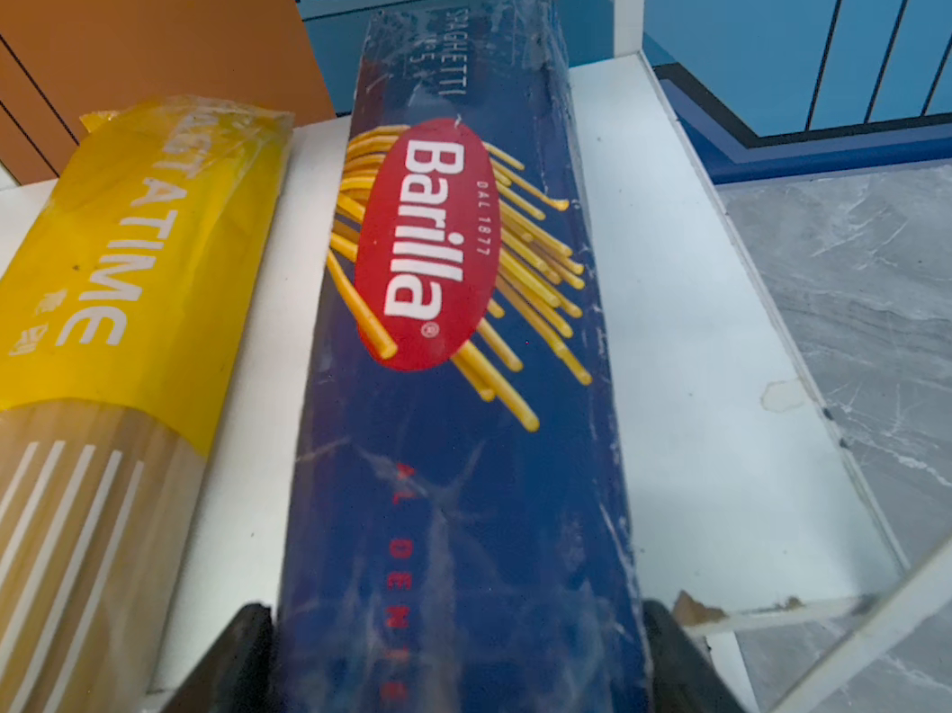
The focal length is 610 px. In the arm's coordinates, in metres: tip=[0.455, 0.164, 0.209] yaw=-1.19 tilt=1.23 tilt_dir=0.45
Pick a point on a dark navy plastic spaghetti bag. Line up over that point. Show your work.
Dark navy plastic spaghetti bag: pixel (461, 664)
Where the gripper would land: (454, 632)
Offset right in the picture ≈ 0.004 m
Offset up in the picture ≈ -0.007 m
Picture right, in the arm's axes = (cos(yaw), sin(yaw)) = (cos(-1.19), sin(-1.19)) = (0.372, -0.928)
Picture up, in the arm's axes = (-sin(yaw), cos(yaw)) = (0.928, 0.372)
Move = offset right × picture right + offset up × picture up = 0.004 × (0.372, -0.928) + (-0.007) × (0.928, 0.372) = (-0.005, -0.006) m
Target = tip + move = (0.455, 0.164) + (-0.005, -0.006) = (0.450, 0.158) m
Length of the move = √((-0.005)² + (-0.006)²) = 0.008 m
Lined up already (within 0.02 m)? 0.008 < 0.02, so yes
